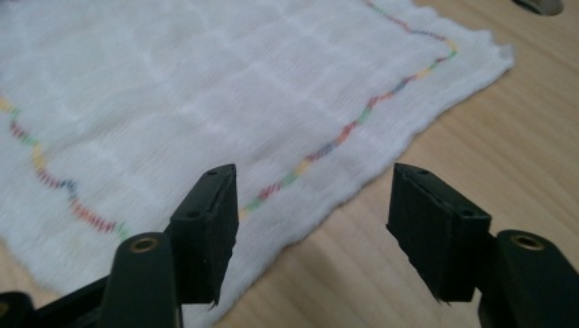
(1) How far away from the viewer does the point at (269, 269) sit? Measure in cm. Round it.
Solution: Approximately 14 cm.
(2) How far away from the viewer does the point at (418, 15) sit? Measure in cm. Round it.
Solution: Approximately 23 cm.
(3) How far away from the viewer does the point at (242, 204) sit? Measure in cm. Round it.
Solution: Approximately 15 cm.
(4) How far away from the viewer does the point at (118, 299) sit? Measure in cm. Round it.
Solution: Approximately 5 cm.
